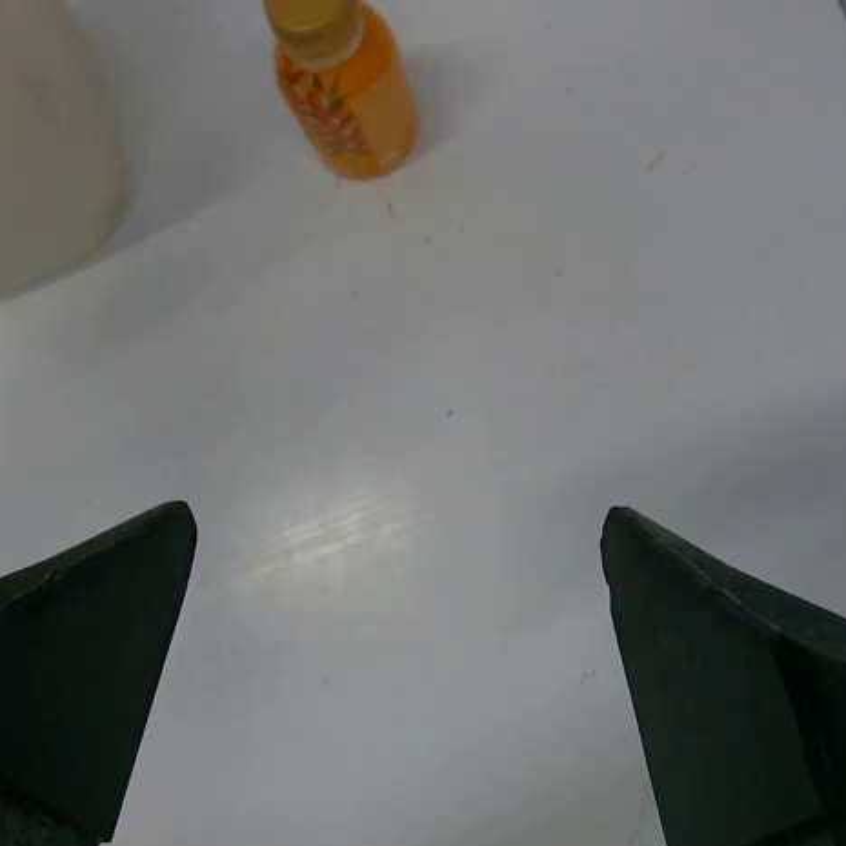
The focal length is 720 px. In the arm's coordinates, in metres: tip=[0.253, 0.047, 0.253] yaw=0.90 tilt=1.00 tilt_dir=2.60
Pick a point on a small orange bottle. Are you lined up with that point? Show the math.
Small orange bottle: pixel (342, 80)
Going straight down, the gripper lands at: (498, 518)
Gap right in the picture: about -0.061 m
Gap up in the picture: about 0.199 m
Picture right, in the arm's axes = (cos(yaw), sin(yaw)) = (cos(0.90), sin(0.90)) = (0.622, 0.783)
Picture up, in the arm's axes = (-sin(yaw), cos(yaw)) = (-0.783, 0.622)
Move = gap right * picture right + gap up * picture up = -0.061 * (0.622, 0.783) + 0.199 * (-0.783, 0.622) = (-0.194, 0.076) m
Target = tip + move = (0.253, 0.047) + (-0.194, 0.076) = (0.059, 0.123) m
Length of the move = sqrt((-0.194)^2 + 0.076^2) = 0.208 m
Lined up (within 0.02 m)? 0.208 >= 0.02, so no
